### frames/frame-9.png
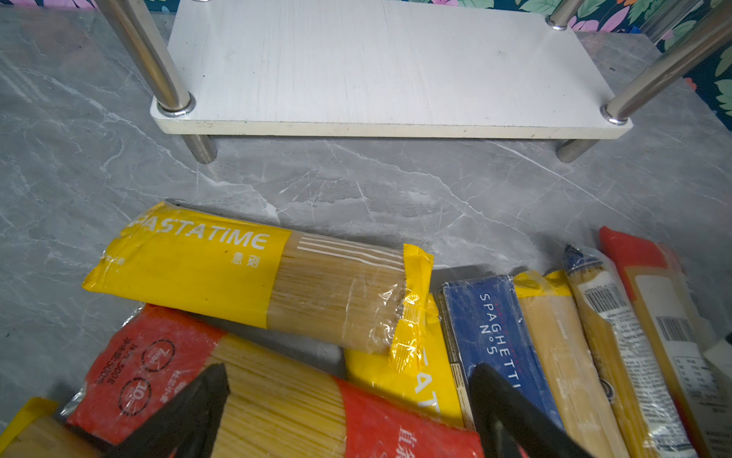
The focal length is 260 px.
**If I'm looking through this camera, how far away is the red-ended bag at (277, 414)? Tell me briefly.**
I'd estimate 6.5 inches.

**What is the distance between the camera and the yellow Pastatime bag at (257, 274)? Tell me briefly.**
Estimated at 7.7 inches.

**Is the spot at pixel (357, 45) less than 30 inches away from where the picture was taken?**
Yes.

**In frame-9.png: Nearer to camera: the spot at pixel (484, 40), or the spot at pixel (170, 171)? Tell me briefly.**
The spot at pixel (170, 171), I think.

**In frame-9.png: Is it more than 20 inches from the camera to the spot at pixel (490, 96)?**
No.

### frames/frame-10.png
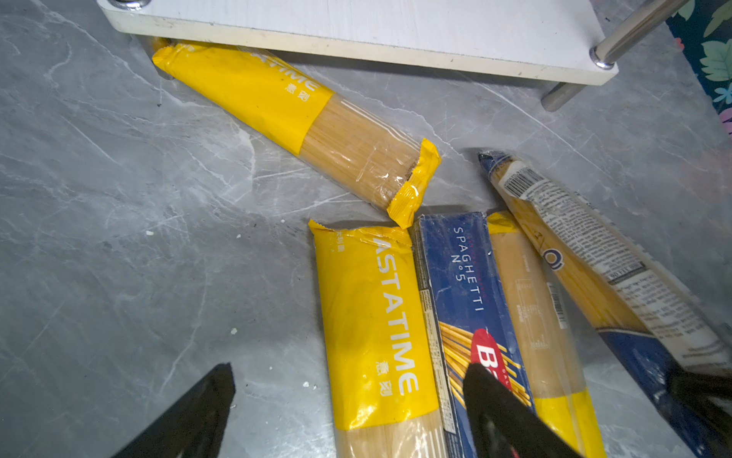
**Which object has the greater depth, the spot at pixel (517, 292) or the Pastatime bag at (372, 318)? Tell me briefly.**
That's the spot at pixel (517, 292).

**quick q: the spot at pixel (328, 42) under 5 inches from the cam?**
No.

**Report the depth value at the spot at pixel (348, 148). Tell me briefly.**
It's 9.2 inches away.

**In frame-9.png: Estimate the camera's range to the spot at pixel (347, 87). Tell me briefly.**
The camera is 10.2 inches from the spot at pixel (347, 87).

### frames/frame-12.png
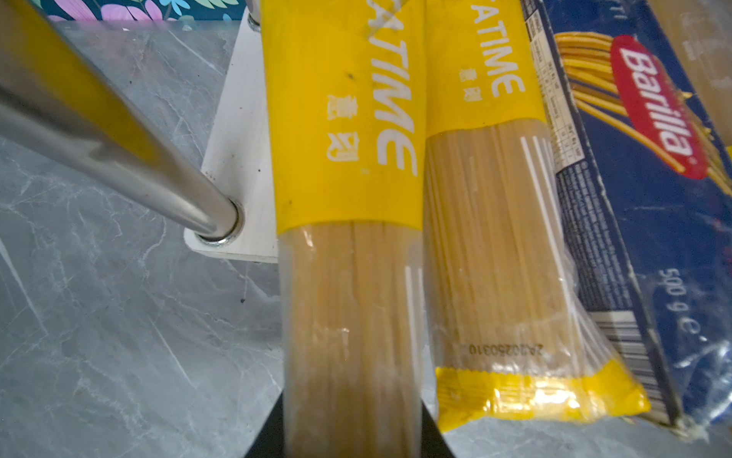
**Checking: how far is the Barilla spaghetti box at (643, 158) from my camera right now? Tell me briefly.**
Somewhere near 4.9 inches.

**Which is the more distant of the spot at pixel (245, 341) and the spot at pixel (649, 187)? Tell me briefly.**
Farther: the spot at pixel (245, 341)

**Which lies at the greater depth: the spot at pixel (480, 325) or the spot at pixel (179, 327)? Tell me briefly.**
Probably the spot at pixel (179, 327).

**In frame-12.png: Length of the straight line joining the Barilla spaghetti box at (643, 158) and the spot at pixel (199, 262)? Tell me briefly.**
About 11.2 inches apart.

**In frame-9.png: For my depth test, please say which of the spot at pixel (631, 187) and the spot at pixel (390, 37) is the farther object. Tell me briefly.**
I think the spot at pixel (631, 187).

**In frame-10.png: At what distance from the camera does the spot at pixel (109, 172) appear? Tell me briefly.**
8.2 inches.

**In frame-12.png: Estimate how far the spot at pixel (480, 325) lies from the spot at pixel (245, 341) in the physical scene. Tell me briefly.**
roughly 6.7 inches

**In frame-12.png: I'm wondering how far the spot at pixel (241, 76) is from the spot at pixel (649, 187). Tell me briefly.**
About 9.5 inches apart.

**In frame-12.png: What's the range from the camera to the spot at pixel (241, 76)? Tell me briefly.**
Around 7.2 inches.

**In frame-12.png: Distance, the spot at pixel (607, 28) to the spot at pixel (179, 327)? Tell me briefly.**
They're about 13.1 inches apart.

